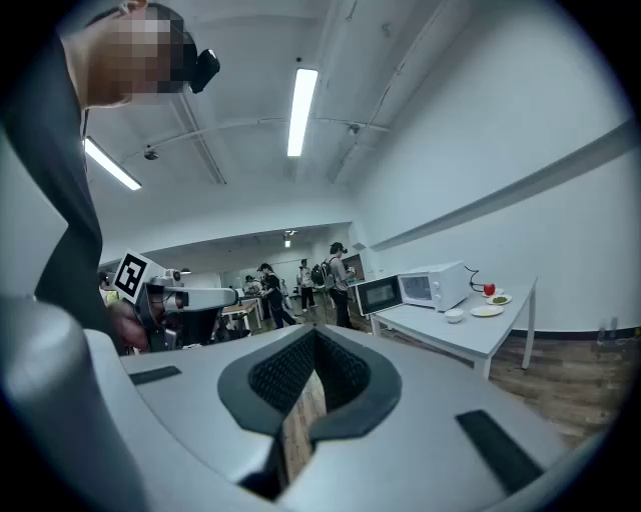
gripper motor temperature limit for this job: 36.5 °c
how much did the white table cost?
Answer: can't tell its price from a photo.
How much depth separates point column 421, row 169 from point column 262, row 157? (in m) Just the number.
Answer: 0.93
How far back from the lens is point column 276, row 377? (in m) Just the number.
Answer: 0.07
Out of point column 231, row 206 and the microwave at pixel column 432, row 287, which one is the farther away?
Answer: point column 231, row 206
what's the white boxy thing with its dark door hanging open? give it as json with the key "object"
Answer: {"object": "microwave"}
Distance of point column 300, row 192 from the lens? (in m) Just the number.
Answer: 3.29
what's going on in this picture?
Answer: it's a fisheye view over a gripper in a white-walled room, with a person close by on the left, more people in the background, and a white table on the right holding an appliance and some dishes.
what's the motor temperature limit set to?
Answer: 36.5 °c
